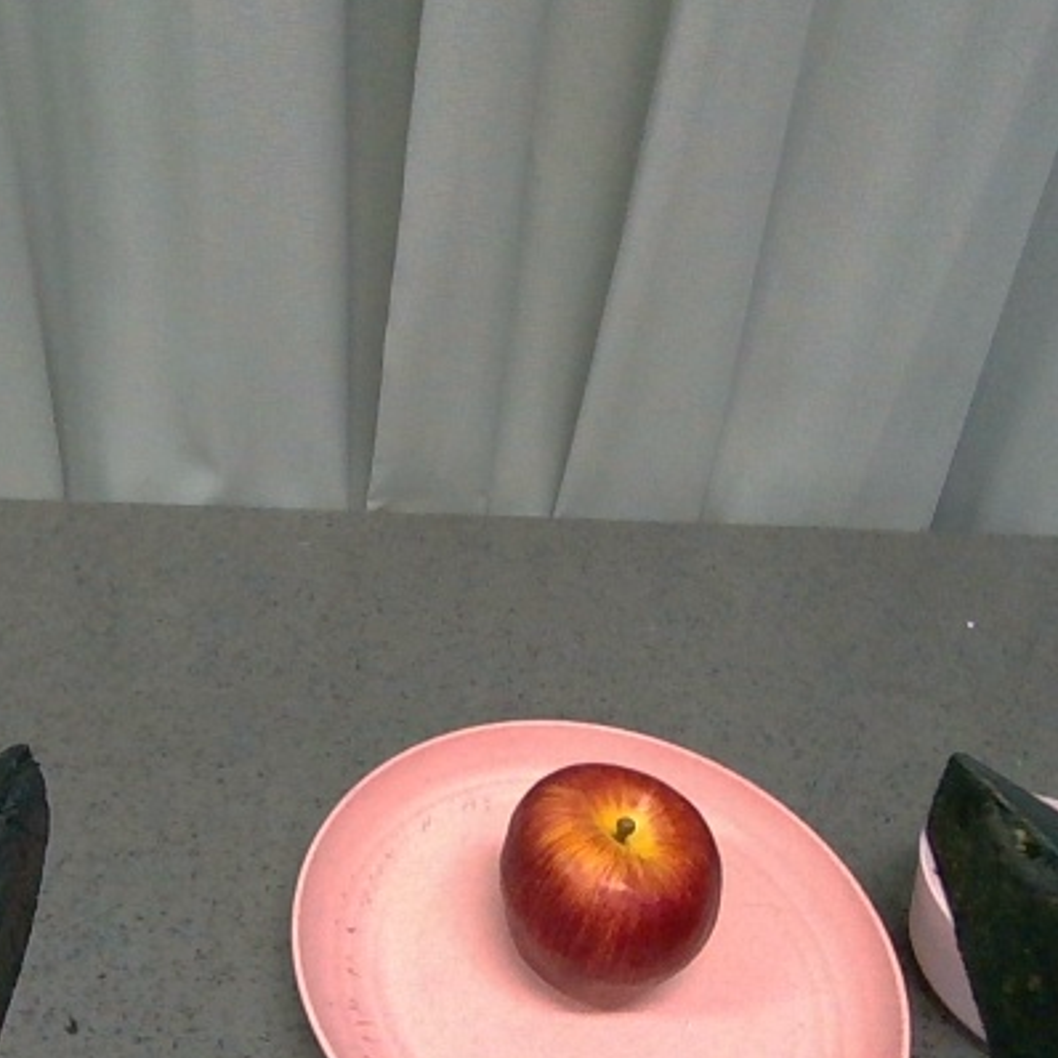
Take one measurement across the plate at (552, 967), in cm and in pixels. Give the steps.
Actual size ≈ 22.2 cm
Endpoints: (296, 967), (897, 967)
Size in the image = 897 - 296 = 601 px
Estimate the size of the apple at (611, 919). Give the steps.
Actual size ≈ 8.3 cm
Endpoints: (611, 766), (611, 1003)
Size in the image = 1003 - 766 = 237 px
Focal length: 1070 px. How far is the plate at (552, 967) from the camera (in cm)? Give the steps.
Distance = focal length × actual size / size in the image = 1070 × 22.2 / 601 = 39.5 cm
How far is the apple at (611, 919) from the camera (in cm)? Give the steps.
Distance = focal length × actual size / size in the image = 1070 × 8.3 / 237 = 37.5 cm
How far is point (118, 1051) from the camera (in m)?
0.373
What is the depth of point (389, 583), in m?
0.633
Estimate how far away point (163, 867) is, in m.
0.444
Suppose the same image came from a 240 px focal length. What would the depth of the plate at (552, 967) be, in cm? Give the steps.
Distance = focal length × actual size / size in the image = 240 × 22.2 / 601 = 8.9 cm
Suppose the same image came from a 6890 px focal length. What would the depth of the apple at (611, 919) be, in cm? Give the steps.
Distance = focal length × actual size / size in the image = 6890 × 8.3 / 237 = 241.3 cm
